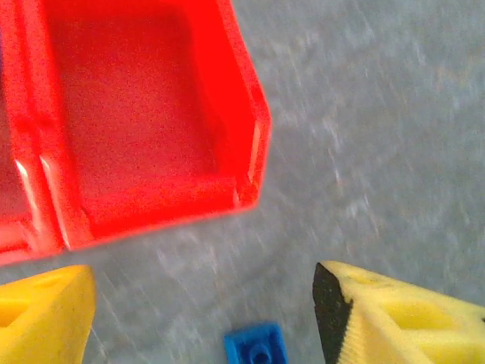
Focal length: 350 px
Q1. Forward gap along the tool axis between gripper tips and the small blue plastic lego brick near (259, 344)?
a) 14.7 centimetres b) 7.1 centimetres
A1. b)

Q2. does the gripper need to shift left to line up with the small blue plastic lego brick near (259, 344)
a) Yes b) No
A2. b)

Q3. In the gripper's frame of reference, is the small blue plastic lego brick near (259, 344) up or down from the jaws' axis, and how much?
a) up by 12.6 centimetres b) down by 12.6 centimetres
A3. b)

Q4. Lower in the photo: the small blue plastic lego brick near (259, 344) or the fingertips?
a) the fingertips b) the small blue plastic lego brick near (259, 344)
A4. b)

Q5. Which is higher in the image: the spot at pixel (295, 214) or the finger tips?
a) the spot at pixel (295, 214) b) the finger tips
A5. a)

